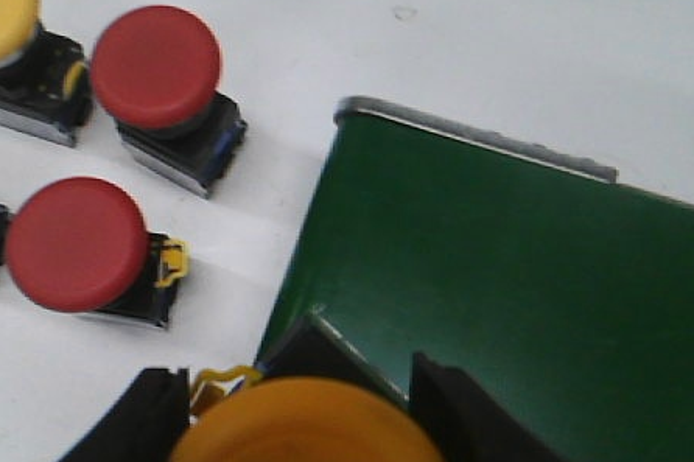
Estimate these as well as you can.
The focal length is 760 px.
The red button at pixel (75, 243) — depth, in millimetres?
Approximately 206 millimetres.
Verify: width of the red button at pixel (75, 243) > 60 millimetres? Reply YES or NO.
NO.
